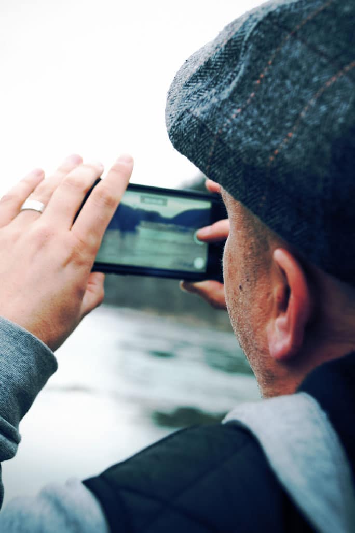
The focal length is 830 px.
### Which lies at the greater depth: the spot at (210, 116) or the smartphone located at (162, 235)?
the smartphone located at (162, 235)

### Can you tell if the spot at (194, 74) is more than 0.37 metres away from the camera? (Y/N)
Y

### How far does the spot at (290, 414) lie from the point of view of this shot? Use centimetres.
48.7 centimetres

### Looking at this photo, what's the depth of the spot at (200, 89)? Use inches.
21.7 inches

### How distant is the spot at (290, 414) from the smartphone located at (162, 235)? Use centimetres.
31.3 centimetres

